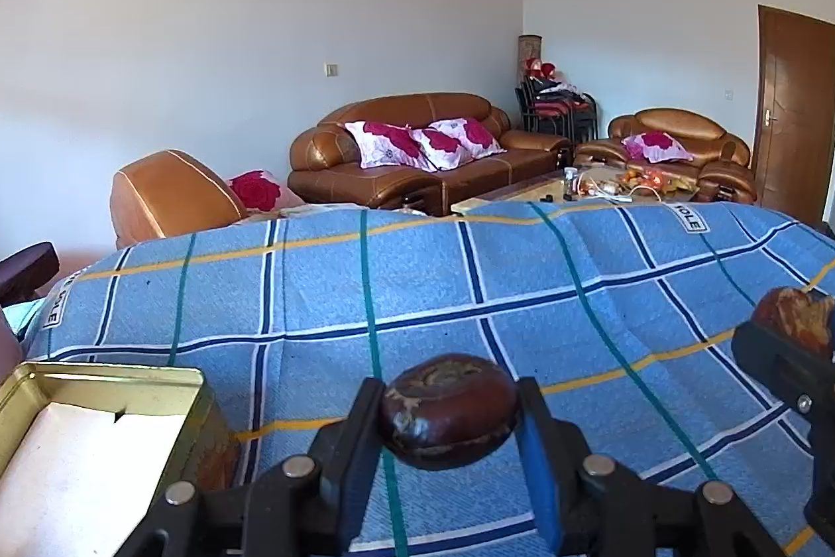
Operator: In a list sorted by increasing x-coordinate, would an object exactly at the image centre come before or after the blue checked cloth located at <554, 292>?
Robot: before
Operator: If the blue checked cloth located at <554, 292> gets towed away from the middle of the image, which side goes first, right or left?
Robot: right
